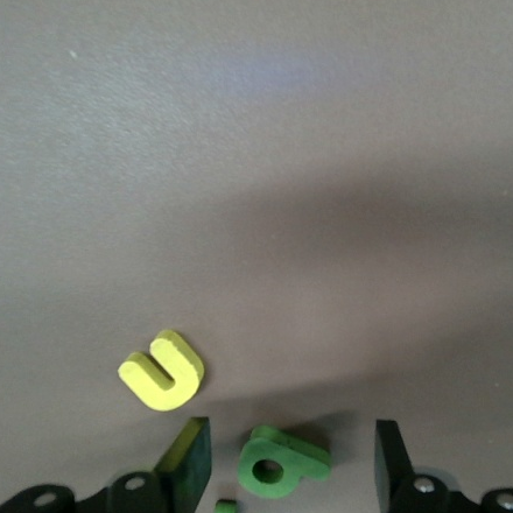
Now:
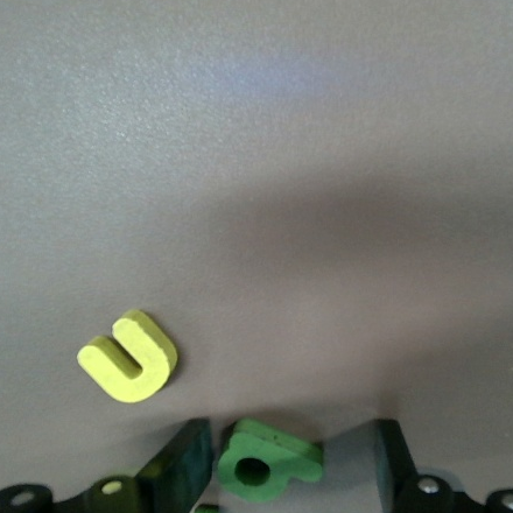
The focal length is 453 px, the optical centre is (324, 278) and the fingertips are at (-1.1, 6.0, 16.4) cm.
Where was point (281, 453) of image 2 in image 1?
[293, 455]
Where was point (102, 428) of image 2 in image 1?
[136, 432]
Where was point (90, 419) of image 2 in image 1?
[126, 424]
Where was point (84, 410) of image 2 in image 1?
[120, 417]
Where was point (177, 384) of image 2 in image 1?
[203, 393]
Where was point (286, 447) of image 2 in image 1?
[297, 450]
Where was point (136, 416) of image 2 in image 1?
[167, 422]
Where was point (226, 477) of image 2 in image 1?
[244, 476]
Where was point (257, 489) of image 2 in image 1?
[271, 486]
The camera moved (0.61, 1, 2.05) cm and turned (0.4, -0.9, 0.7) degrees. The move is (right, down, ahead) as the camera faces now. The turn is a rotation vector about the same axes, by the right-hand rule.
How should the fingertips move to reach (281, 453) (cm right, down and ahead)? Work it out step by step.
In image 1: (293, 455)
Lens distortion: small
Corrected for the turn = (293, 455) rotated by (-0.4, 0.9, -0.7) degrees = (302, 459)
Parallax in x = 302 − 281 = 21 px
Pixels from centre = 302 − 324 = -22 px
Depth = (focal length × move right − pixels from centre × move ahead) / parallax = (453 × 0.61 − (-22) × 2.05) / 21 = (276.33 − (-45.1)) / 21 = 321.43 / 21 = 15.3 cm
Right of the camera = (x − centre x) × depth / focal length = (281 − 324) × 15.3 / 453 = -1.5 cm
Down from the camera = (y − centre y) × depth / focal length = (453 − 278) × 15.3 / 453 = 5.9 cm
Offset = (right, down, depth) − fingertips = (-1.5, 5.9, 15.3) − (-1.1, 6.0, 16.4) = (-0.4, -0.1, -1.1) cm
If I closed now, would that point be between the fingertips? yes
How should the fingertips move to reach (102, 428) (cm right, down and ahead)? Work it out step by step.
In image 1: (136, 432)
Lens distortion: small
Corrected for the turn = (136, 432) rotated by (-0.4, 0.9, -0.7) degrees = (146, 437)
Parallax in x = 146 − 102 = 44 px
Pixels from centre = 146 − 324 = -178 px
Depth = (focal length × move right − pixels from centre × move ahead) / parallax = (453 × 0.61 − (-178) × 2.05) / 44 = (276.33 − (-364.9)) / 44 = 641.23 / 44 = 14.6 cm
Right of the camera ≈ -7.3 cm
Down from the camera ≈ 4.9 cm
Offset = (right, down, depth) − fingertips = (-7.3, 4.9, 14.6) − (-1.1, 6.0, 16.4) = (-6.2, -1.1, -1.8) cm
If I closed now, would that point be between the fingertips? no
